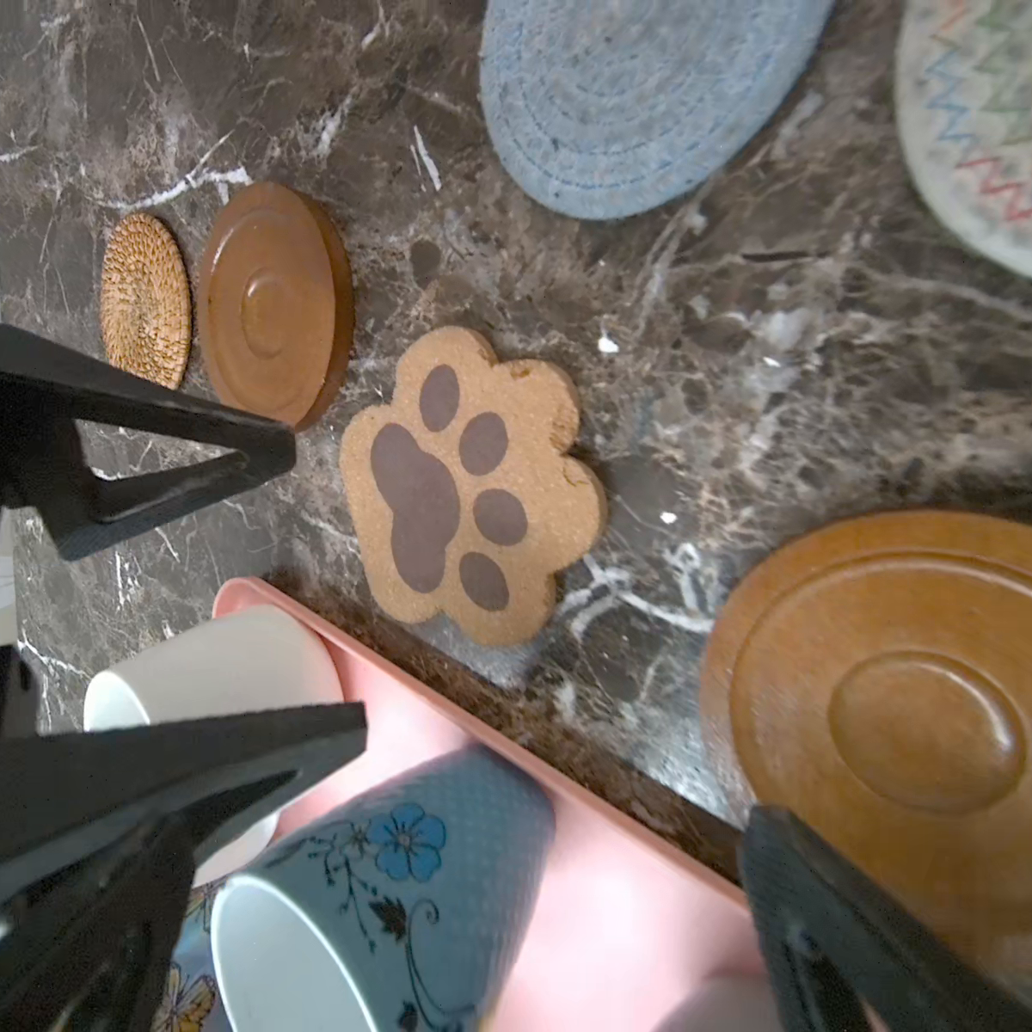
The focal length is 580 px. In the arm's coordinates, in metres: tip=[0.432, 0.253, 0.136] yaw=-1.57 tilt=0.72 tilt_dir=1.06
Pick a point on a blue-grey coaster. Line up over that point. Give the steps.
Blue-grey coaster: pixel (624, 91)
Spot straight below the gripper: (680, 633)
Gap right in the picture ≈ -0.021 m
Gap up in the picture ≈ 0.155 m
Picture right, in the arm's axes = (cos(yaw), sin(yaw)) = (cos(-1.57), sin(-1.57)) = (0.001, -1.000)
Picture up, in the arm's axes = (-sin(yaw), cos(yaw)) = (1.000, 0.001)
Move = gap right × picture right + gap up × picture up = -0.021 × (0.001, -1.000) + 0.155 × (1.000, 0.001) = (0.155, 0.021) m
Goal = tip + move = (0.432, 0.253) + (0.155, 0.021) = (0.587, 0.274) m
Length of the move = √(0.155² + 0.021²) = 0.156 m
Lined up before the move (within 0.02 m)? 0.156 ≥ 0.02, so no
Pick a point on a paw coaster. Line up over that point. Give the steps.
Paw coaster: pixel (476, 503)
Spot straight below the gripper: (680, 633)
Gap right in the picture ≈ -0.076 m
Gap up in the picture ≈ 0.035 m
Picture right, in the arm's axes = (cos(yaw), sin(yaw)) = (cos(-1.57), sin(-1.57)) = (0.001, -1.000)
Picture up, in the arm's axes = (-sin(yaw), cos(yaw)) = (1.000, 0.001)
Move = gap right × picture right + gap up × picture up = -0.076 × (0.001, -1.000) + 0.035 × (1.000, 0.001) = (0.035, 0.076) m
Goal = tip + move = (0.432, 0.253) + (0.035, 0.076) = (0.467, 0.329) m
Length of the move = √(0.035² + 0.076²) = 0.084 m
Lined up before the move (within 0.02 m)? 0.084 ≥ 0.02, so no
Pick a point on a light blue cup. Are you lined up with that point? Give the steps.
Light blue cup: pixel (372, 922)
Spot straight below the gripper: (680, 633)
Gap right in the picture ≈ -0.046 m
Gap up in the picture ≈ -0.056 m
Picture right, in the arm's axes = (cos(yaw), sin(yaw)) = (cos(-1.57), sin(-1.57)) = (0.001, -1.000)
Picture up, in the arm's axes = (-sin(yaw), cos(yaw)) = (1.000, 0.001)
Move = gap right × picture right + gap up × picture up = -0.046 × (0.001, -1.000) + (-0.056) × (1.000, 0.001) = (-0.056, 0.046) m
Goal = tip + move = (0.432, 0.253) + (-0.056, 0.046) = (0.376, 0.299) m
Length of the move = √((-0.056)² + 0.046²) = 0.072 m
Lined up (within 0.02 m)? 0.072 ≥ 0.02, so no
